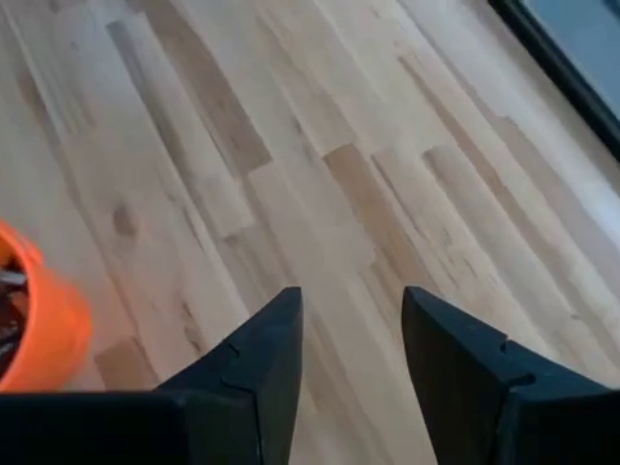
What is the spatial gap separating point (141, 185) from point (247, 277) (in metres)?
0.139

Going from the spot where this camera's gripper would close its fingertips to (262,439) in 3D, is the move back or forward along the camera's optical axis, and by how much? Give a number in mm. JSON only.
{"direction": "back", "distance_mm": 46}

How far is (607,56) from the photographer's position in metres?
1.586

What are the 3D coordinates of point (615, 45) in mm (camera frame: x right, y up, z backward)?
(1195, 731, -1601)

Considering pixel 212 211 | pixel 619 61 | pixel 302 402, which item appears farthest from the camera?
pixel 619 61

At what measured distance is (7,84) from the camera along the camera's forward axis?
0.437 m

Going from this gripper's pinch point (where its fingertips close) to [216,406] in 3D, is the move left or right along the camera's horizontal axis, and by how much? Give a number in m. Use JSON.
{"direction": "left", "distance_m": 0.023}

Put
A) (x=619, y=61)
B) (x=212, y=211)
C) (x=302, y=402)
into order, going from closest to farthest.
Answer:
(x=302, y=402)
(x=212, y=211)
(x=619, y=61)

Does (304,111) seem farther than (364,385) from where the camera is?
Yes

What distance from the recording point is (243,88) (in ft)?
1.460

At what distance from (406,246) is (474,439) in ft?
1.118

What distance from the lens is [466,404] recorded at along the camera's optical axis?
6.9cm

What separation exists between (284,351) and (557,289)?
0.401 meters

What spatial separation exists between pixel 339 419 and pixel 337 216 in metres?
0.182

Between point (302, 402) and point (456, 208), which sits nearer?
point (302, 402)

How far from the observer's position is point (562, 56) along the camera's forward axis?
45.8 cm

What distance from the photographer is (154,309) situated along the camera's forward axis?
376 millimetres

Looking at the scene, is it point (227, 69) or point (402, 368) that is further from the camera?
point (227, 69)

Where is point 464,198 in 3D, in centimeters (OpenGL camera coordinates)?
(15.5, 3.4, -41.7)

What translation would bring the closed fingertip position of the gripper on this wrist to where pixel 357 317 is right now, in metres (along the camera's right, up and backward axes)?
(0.030, -0.058, -0.271)

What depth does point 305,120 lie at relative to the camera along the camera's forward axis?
43.7 centimetres

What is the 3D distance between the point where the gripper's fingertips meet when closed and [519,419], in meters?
0.057

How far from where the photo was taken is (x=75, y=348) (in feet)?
1.113

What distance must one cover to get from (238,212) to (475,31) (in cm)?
34.3

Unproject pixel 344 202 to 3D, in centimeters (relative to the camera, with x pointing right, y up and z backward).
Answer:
(3.4, 3.0, -41.2)

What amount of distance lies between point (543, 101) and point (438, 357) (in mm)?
469

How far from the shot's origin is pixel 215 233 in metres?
0.398
